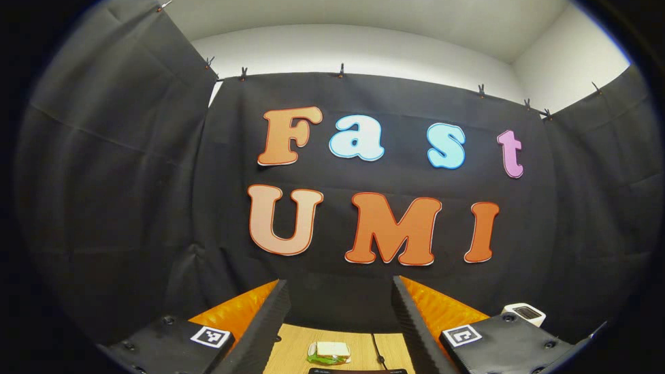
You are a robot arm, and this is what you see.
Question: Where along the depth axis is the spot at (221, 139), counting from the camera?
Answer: The spot at (221, 139) lies at roughly 35 inches from the camera.

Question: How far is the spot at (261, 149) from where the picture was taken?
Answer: The camera is separated from the spot at (261, 149) by 34 inches.

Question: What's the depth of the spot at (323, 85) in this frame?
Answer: The scene depth at the spot at (323, 85) is 36 inches.

